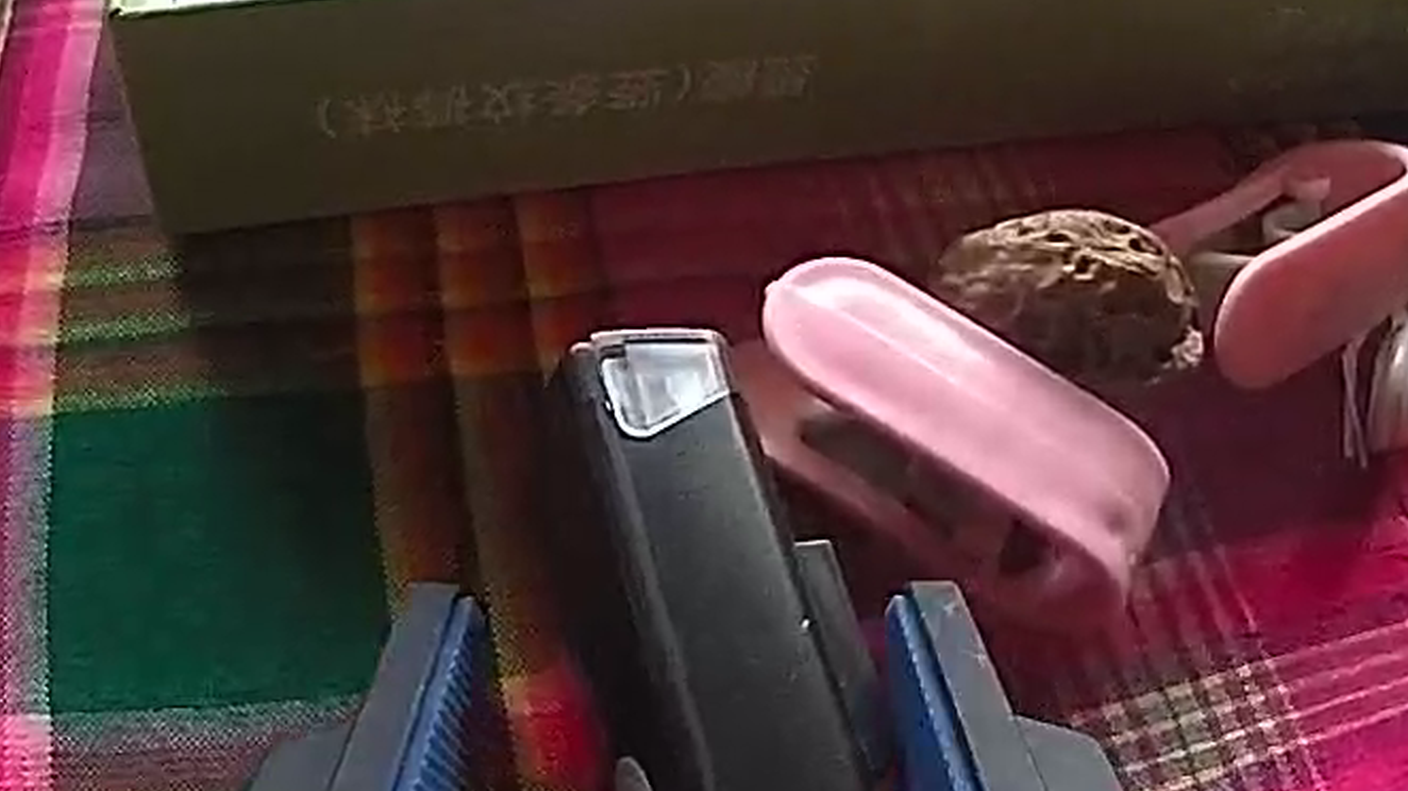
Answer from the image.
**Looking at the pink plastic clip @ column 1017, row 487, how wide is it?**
2.4 cm

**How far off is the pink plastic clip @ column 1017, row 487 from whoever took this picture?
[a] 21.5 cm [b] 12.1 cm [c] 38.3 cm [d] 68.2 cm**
b

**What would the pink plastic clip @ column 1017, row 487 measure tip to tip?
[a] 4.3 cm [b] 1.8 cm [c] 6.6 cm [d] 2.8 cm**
a

